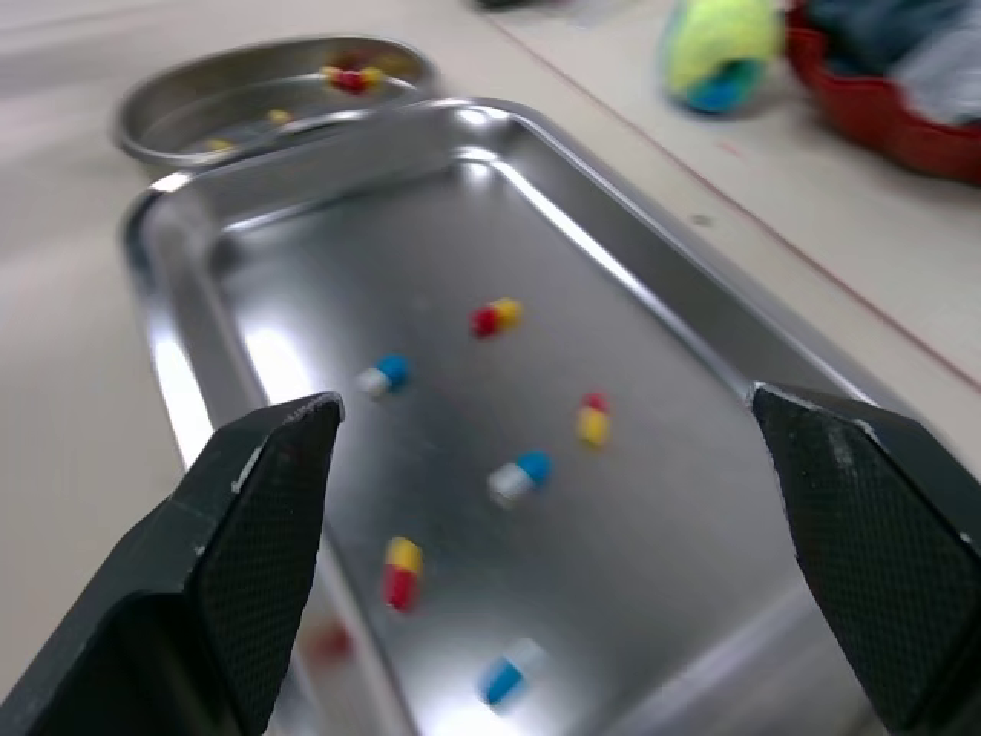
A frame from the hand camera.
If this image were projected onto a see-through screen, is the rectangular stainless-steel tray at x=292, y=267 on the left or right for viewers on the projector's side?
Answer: left
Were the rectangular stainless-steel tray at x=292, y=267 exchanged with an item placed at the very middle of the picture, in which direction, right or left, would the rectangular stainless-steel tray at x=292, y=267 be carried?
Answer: right
